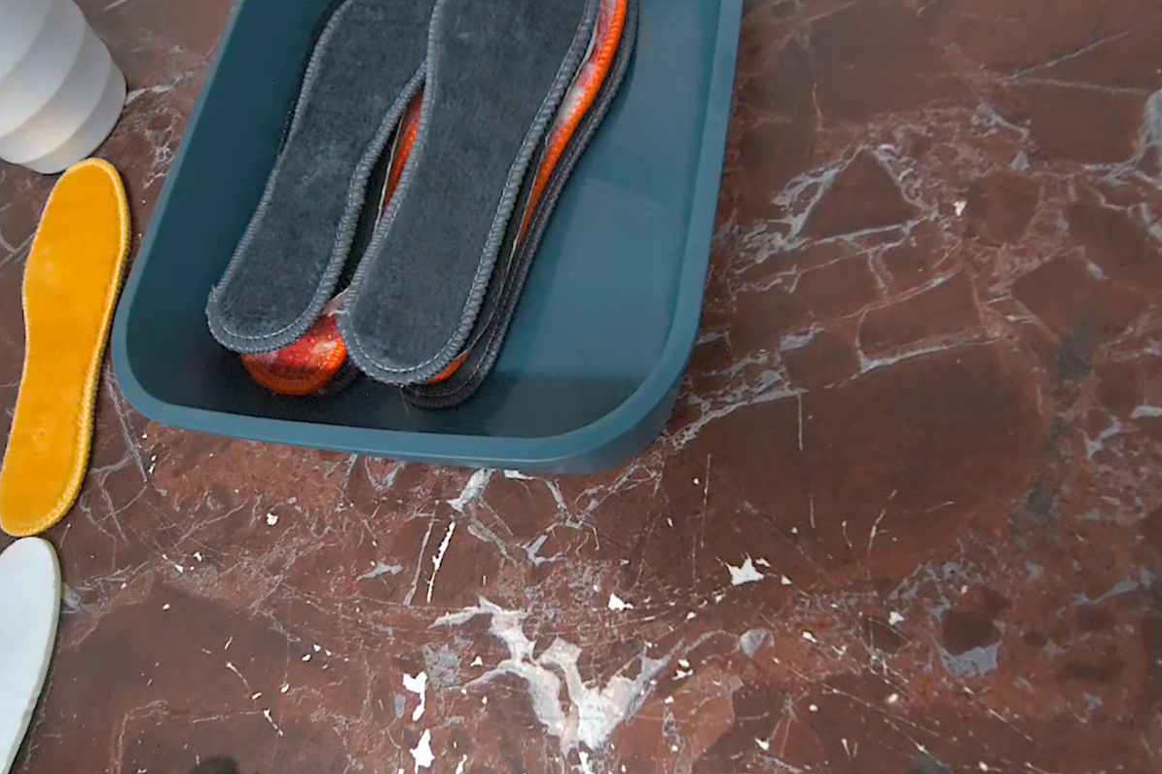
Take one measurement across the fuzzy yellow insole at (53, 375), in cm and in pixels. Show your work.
Physical span: about 23.4 cm
Edge pixels: (23, 535), (95, 159)
Apparent span = sqrt((95 - 23)^2 + (535 - 159)^2) = 383 px
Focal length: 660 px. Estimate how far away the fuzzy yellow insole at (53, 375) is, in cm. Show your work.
Depth = focal length * physical span / apparent span = 660 * 23.4 / 383 = 40.3 cm
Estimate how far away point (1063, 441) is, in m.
0.232
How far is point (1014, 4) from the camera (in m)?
0.291
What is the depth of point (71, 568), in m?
0.340
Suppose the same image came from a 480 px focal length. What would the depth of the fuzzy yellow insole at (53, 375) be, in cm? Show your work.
Depth = focal length * physical span / apparent span = 480 * 23.4 / 383 = 29.3 cm
